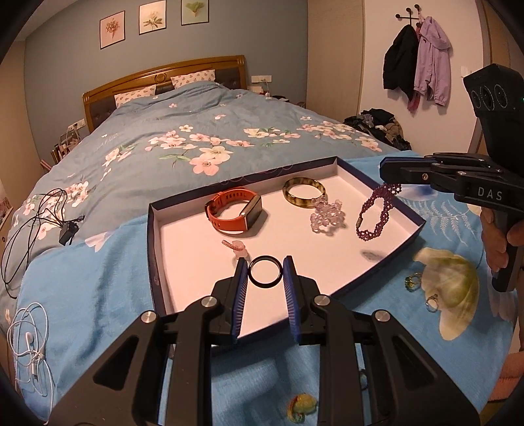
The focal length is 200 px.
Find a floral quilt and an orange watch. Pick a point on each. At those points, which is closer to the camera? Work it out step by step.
Floral quilt: at (202, 133), depth: about 72.4 cm
Orange watch: at (250, 213), depth: about 22.2 cm
Depths: 22.2 < 72.4
Closer to the camera: orange watch
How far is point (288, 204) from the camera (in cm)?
26.7
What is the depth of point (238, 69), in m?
1.75
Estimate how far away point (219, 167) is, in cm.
46.7
